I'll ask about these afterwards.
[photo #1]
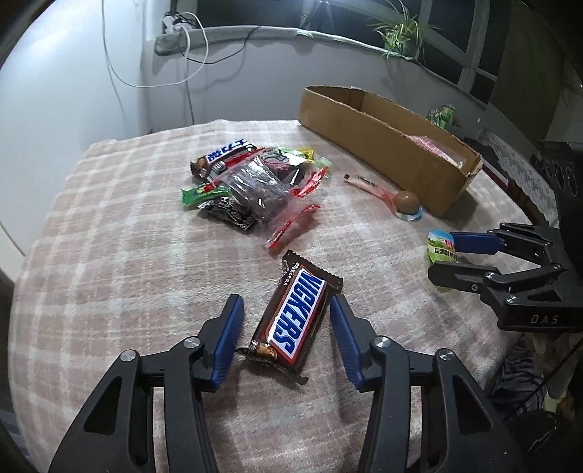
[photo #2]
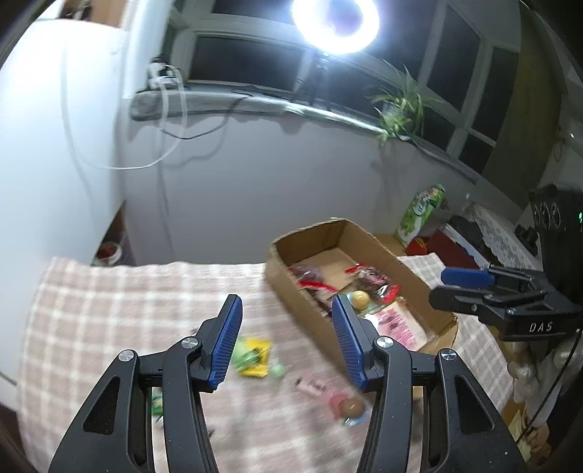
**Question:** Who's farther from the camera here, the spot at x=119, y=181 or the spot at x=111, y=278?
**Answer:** spot at x=119, y=181

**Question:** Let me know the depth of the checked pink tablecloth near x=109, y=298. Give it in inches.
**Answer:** 8.4

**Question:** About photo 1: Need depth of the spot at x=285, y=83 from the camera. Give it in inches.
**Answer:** 23.1

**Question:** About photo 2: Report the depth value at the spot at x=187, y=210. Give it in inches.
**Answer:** 25.9

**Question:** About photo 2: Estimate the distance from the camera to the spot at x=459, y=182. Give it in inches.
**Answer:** 33.9

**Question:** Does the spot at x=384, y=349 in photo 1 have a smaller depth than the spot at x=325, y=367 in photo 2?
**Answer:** yes

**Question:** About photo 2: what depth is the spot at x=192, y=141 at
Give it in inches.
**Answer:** 20.7

